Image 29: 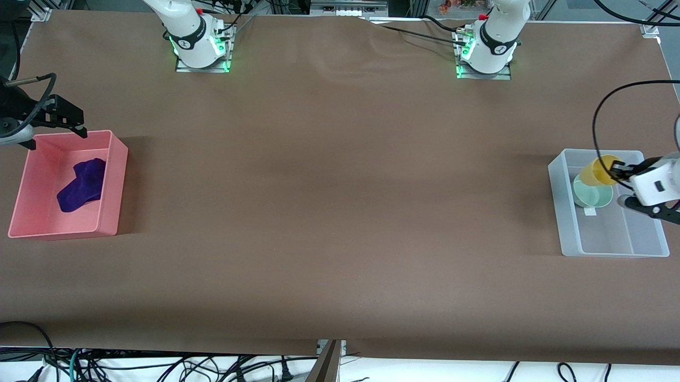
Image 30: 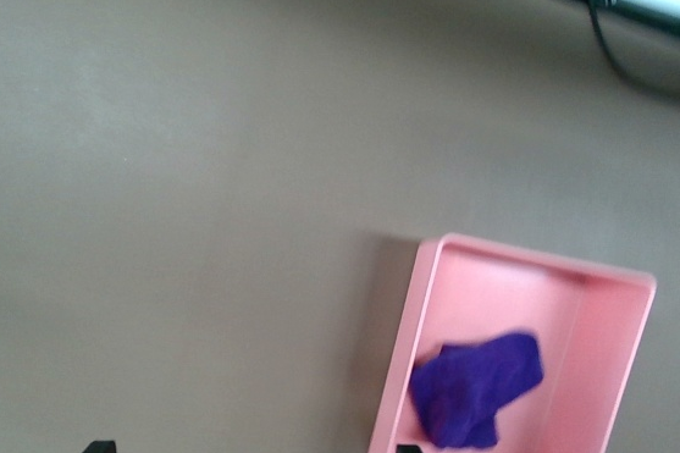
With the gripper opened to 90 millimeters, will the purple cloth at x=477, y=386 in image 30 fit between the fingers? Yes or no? no
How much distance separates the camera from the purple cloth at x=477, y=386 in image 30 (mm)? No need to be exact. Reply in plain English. 578 millimeters, roughly.
